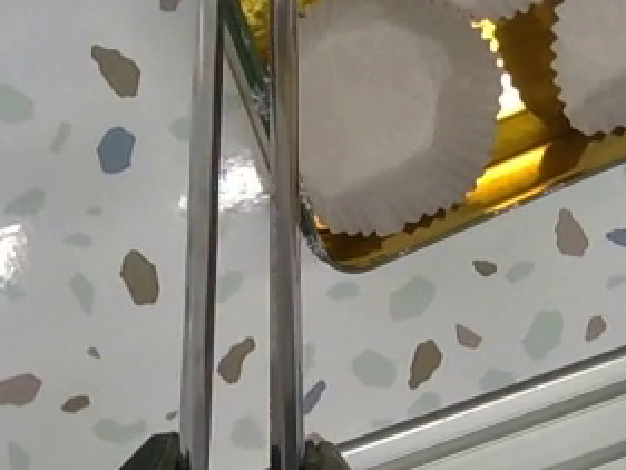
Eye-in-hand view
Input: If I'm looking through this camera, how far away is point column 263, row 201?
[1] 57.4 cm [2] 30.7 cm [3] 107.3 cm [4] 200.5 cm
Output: [2] 30.7 cm
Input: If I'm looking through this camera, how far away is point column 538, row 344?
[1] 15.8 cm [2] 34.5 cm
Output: [2] 34.5 cm
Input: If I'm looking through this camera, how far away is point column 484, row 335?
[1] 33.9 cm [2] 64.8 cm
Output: [1] 33.9 cm
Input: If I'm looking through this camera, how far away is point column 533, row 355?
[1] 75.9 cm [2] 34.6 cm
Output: [2] 34.6 cm
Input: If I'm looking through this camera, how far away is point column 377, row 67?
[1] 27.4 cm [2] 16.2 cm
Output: [1] 27.4 cm
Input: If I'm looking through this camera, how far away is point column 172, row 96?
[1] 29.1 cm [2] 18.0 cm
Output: [1] 29.1 cm
